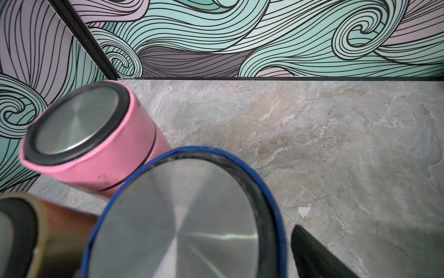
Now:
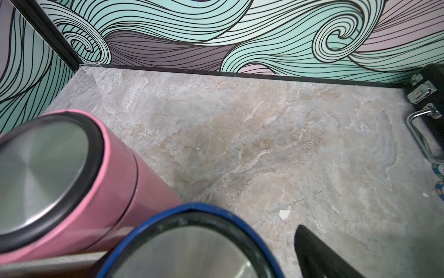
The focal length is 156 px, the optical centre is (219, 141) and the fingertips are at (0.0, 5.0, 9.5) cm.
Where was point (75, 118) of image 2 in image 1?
[112, 84]
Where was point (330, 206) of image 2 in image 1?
[358, 205]
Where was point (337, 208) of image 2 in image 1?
[366, 208]
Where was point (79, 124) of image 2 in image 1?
[114, 88]
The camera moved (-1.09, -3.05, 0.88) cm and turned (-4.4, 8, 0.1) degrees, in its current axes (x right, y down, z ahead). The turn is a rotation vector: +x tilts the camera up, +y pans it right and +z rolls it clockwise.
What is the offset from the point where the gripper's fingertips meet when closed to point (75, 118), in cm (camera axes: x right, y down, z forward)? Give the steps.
Same point in image 1: (112, 84)
Lens distortion: small
With the camera's turn undone = (112, 84) rotated by (4.4, -8, -0.1) degrees = (71, 62)
Shift in y = 62 - 118 = -56 px
Pixels from centre = 62 - 141 = -79 px
Depth = (focal length * move down - pixels from centre * move ahead) / shift = (156 * (-3.05) - (-79) * 0.88) / (-56) = (-475.8 - (-69.52)) / (-56) = -406.28 / (-56) = 7.3 cm
Right of the camera = (x - centre x) * depth / focal length = (75 - 219) * 7.3 / 156 = -6.7 cm
Down from the camera = (y - centre y) * depth / focal length = (118 - 141) * 7.3 / 156 = -1.1 cm
Offset = (right, down, depth) - fingertips = (-6.7, -1.1, 7.3) - (0.0, 5.0, 9.5) = (-6.7, -6.1, -2.2) cm
Between the fingers? no
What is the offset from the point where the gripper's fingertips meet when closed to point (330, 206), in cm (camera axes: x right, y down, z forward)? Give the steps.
Same point in image 1: (358, 205)
Lens distortion: small
With the camera's turn undone = (358, 205) rotated by (4.4, -8, -0.1) degrees = (320, 186)
Shift in y = 186 - 206 = -20 px
Pixels from centre = 186 - 141 = 45 px
Depth = (focal length * move down - pixels from centre * move ahead) / shift = (156 * (-3.05) - 45 * 0.88) / (-20) = (-475.8 - 39.6) / (-20) = -515.4 / (-20) = 25.8 cm
Right of the camera ≈ 18.6 cm
Down from the camera ≈ 10.0 cm
Offset = (right, down, depth) - fingertips = (18.6, 10.0, 25.8) - (0.0, 5.0, 9.5) = (18.6, 5.0, 16.3) cm
Between the fingers? no
